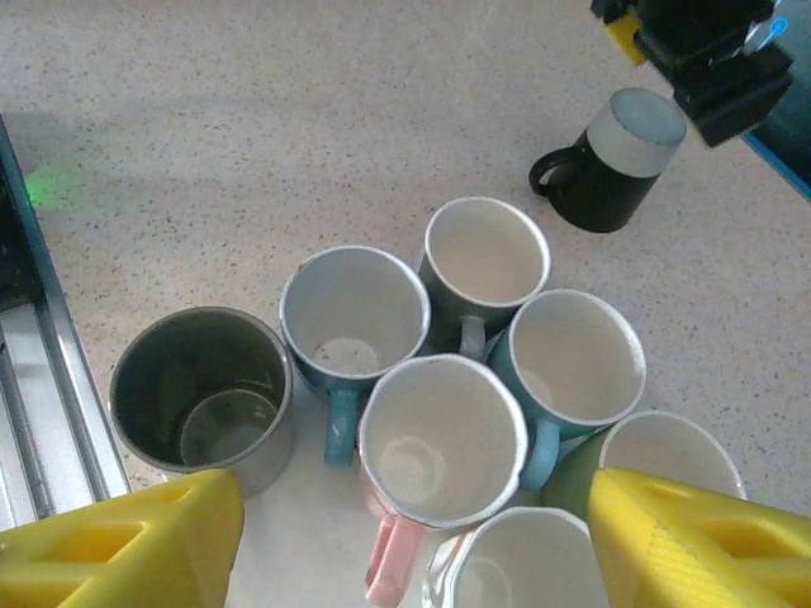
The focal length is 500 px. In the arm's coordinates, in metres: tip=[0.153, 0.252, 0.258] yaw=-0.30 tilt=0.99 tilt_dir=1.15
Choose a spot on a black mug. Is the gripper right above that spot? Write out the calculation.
Black mug: pixel (601, 177)
Spot straight below the gripper: (342, 561)
Offset right in the image ≈ 0.199 m
Offset up in the image ≈ 0.291 m
Image right, in the arm's axes = (cos(yaw), sin(yaw)) = (cos(-0.30), sin(-0.30)) = (0.955, -0.296)
Image up, in the arm's axes = (-sin(yaw), cos(yaw)) = (0.296, 0.955)
Move = offset right × image right + offset up × image up = 0.199 × (0.955, -0.296) + 0.291 × (0.296, 0.955) = (0.276, 0.219) m
New position = tip + move = (0.153, 0.252) + (0.276, 0.219) = (0.429, 0.471) m
Distance to move = √(0.276² + 0.219²) = 0.352 m
Lined up (within 0.02 m)? 0.352 ≥ 0.02, so no
